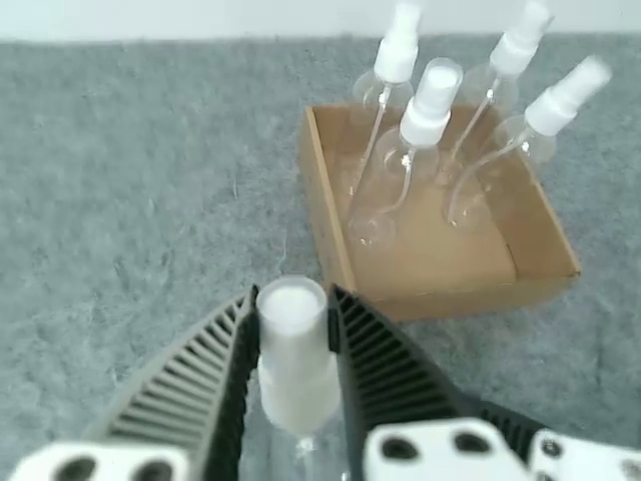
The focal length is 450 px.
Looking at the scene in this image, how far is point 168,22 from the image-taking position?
0.449 meters

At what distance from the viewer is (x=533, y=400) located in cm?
31.4

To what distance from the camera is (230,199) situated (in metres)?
0.377

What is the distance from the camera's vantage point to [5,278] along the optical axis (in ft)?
1.077

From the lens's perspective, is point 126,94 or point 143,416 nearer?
point 143,416

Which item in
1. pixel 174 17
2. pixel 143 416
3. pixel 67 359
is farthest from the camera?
pixel 174 17

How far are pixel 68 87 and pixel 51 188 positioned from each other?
0.369ft

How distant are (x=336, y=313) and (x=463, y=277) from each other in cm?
28.3

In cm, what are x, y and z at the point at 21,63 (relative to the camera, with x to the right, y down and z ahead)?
(-28.1, -17.1, 42.4)

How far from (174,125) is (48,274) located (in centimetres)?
16.4

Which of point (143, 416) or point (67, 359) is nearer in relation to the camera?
point (143, 416)

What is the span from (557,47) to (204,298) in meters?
0.486

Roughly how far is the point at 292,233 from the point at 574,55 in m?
0.405

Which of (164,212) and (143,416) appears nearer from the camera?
(143,416)

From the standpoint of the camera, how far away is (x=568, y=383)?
1.056 feet

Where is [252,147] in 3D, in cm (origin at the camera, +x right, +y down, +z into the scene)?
(-6.0, -8.8, 40.5)

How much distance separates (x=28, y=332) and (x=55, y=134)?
0.577 feet

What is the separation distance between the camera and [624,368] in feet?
1.097

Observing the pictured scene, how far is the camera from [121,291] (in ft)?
1.089

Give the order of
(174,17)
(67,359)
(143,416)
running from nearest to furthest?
(143,416) < (67,359) < (174,17)

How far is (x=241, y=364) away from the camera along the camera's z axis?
10.4 centimetres

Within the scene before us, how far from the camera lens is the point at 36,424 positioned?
290 mm

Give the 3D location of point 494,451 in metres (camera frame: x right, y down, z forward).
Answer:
(0.028, 0.033, 0.072)
